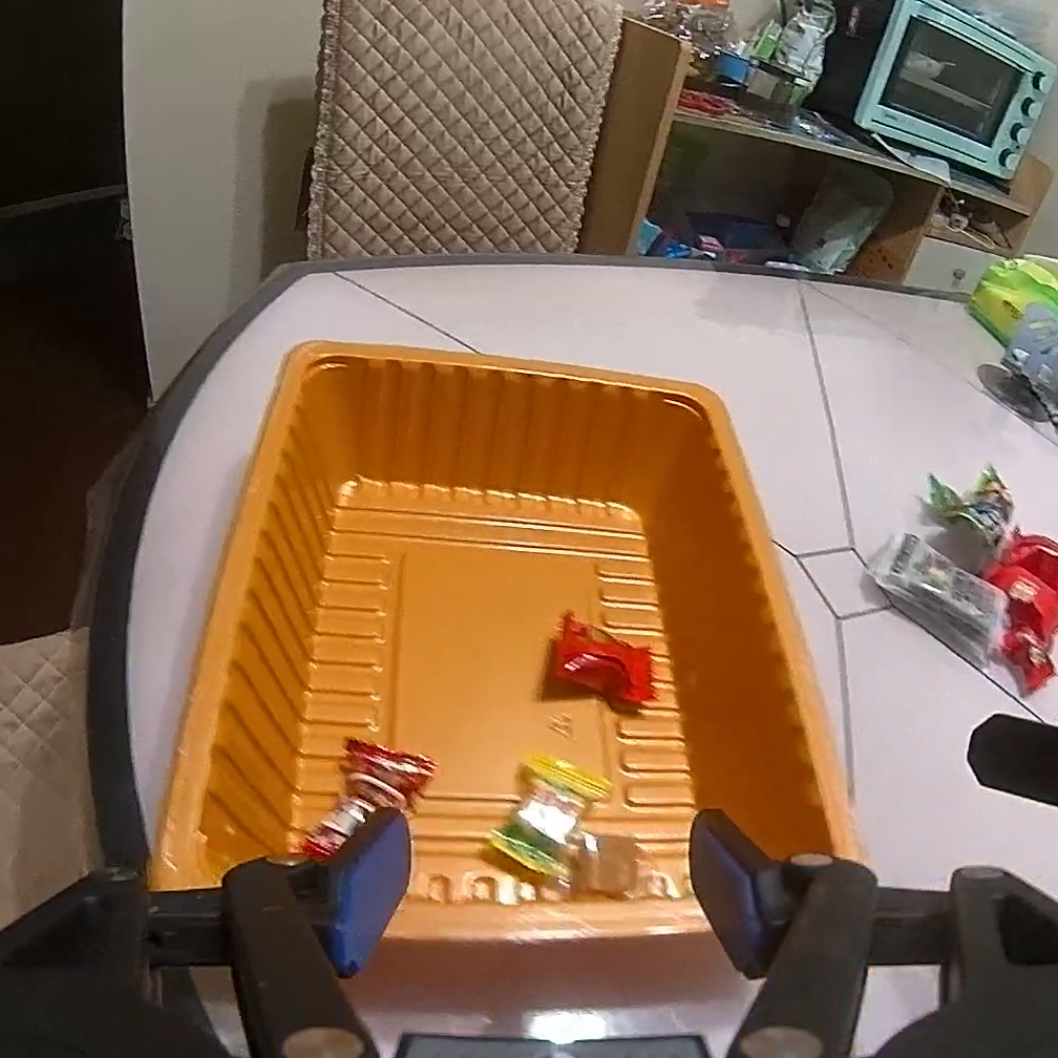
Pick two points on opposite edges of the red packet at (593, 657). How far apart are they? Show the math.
Real size ≈ 4.6 cm
Edge pixels: (557, 641), (652, 683)
Size in the image = sqrt((652 - 557)^2 + (683 - 641)^2) = 104 px
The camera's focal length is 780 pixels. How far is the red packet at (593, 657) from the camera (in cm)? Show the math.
Depth = focal length * real size / size in the image = 780 * 4.6 / 104 = 34.5 cm
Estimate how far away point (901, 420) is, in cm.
55.4
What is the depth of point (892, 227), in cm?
123.6
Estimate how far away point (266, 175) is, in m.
1.139
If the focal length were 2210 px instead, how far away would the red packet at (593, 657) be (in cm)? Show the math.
Depth = focal length * real size / size in the image = 2210 * 4.6 / 104 = 97.8 cm
